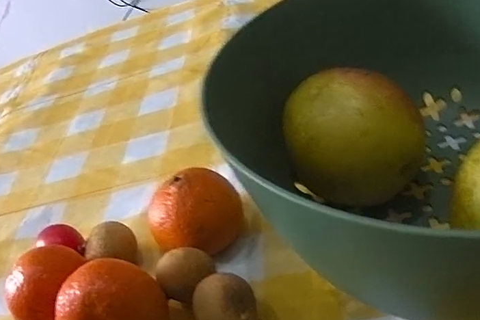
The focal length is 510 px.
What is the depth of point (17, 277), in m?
0.22
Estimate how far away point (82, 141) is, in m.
0.37
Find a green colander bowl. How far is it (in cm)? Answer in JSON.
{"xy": [407, 279], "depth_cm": 13.0}
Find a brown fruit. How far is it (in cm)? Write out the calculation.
Pixel: (225, 306)
Edges: (194, 315), (256, 301)
Size in pixels = √((256 - 194)² + (315 - 301)²) = 64 px
Real size ≈ 2.5 cm
Distance from the camera = focal length × real size / size in pixels = 510 × 2.5 / 64 = 19.9 cm
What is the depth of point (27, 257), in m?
0.22
